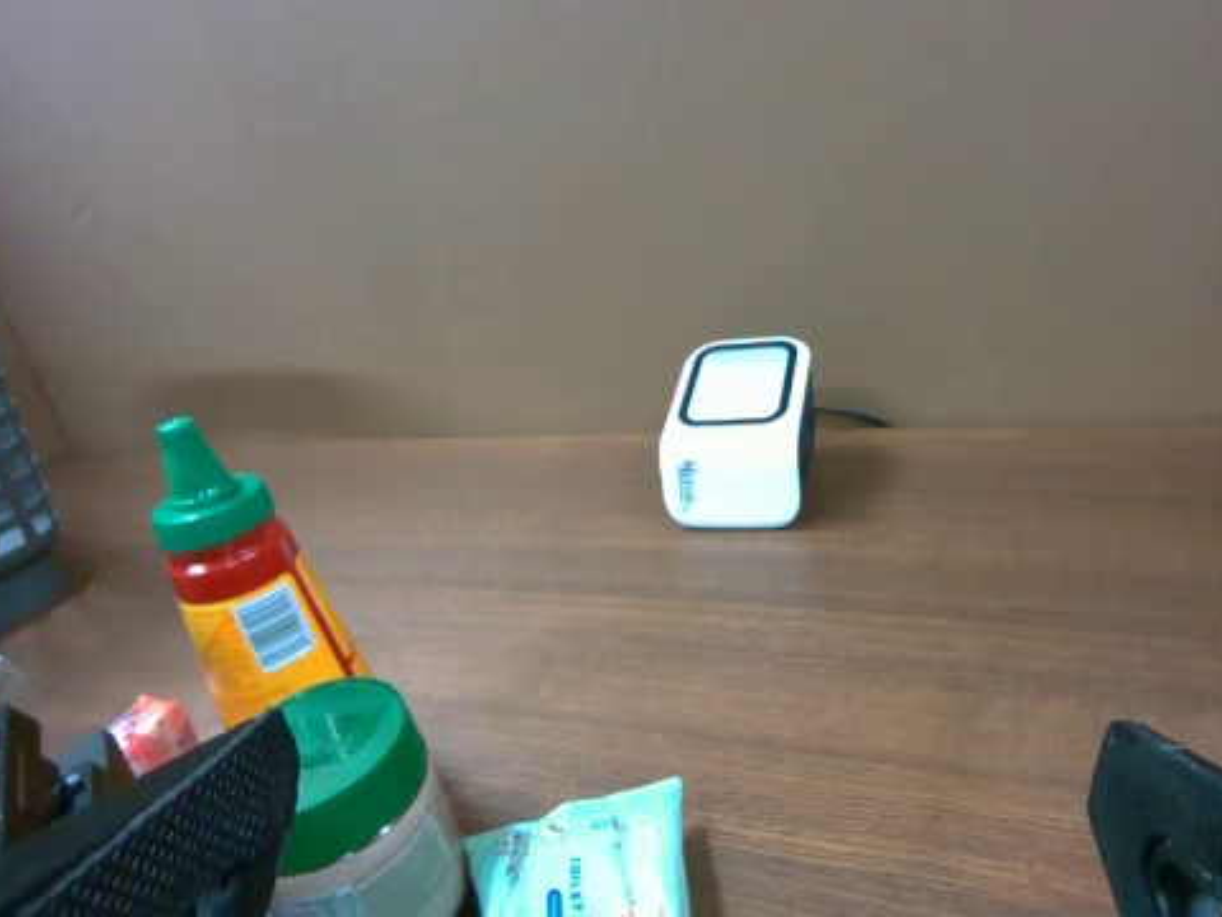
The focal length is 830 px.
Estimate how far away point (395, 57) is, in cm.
62.0
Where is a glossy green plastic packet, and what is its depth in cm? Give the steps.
Pixel: (591, 862)
Edges: (470, 860), (681, 846)
Apparent size = sqrt((681 - 470)^2 + (860 - 846)^2) = 211 px
Physical size: about 7.3 cm
Depth = focal length * physical size / apparent size = 830 * 7.3 / 211 = 28.7 cm
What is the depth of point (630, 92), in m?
0.580
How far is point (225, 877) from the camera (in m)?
0.082
